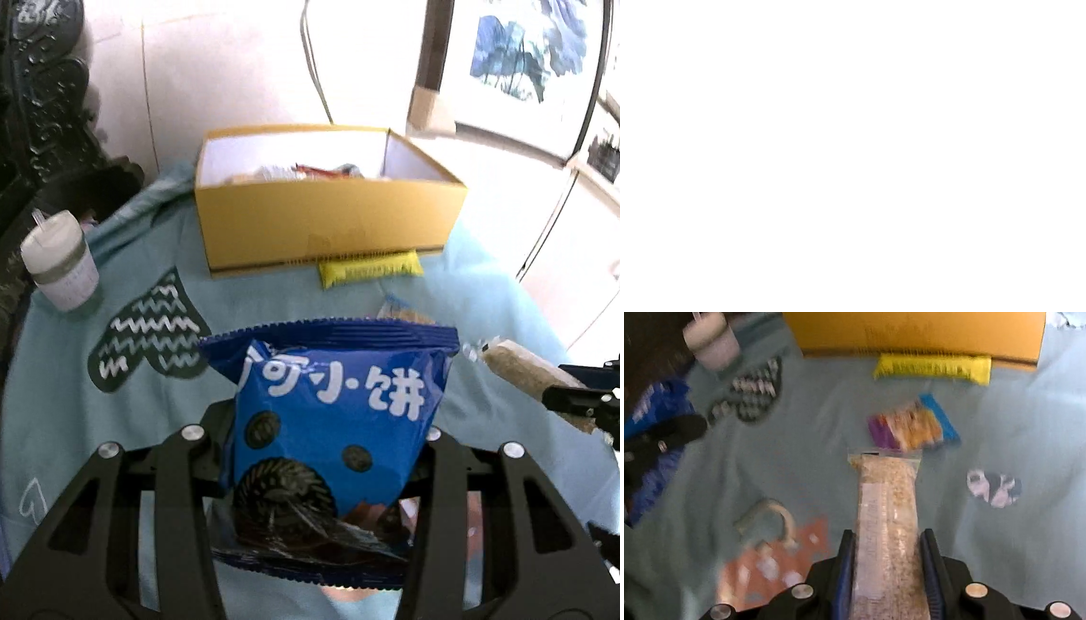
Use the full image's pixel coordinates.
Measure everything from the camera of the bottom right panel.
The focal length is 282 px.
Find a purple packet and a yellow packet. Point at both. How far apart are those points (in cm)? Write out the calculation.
Purple packet: pixel (912, 429), depth ~ 26.6 cm
Yellow packet: pixel (932, 367), depth ~ 30.5 cm
Gap in the image plane ~ 8.3 cm
Depth gap = 30.5 - 26.6 = 3.9 cm
Straight-line distance = sqrt(gap in the image plane**2 + depth gap**2) = sqrt(8.3**2 + 3.9**2) = 9.2 cm
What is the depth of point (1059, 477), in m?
0.211
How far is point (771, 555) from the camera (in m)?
0.228
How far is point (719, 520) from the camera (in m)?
0.259
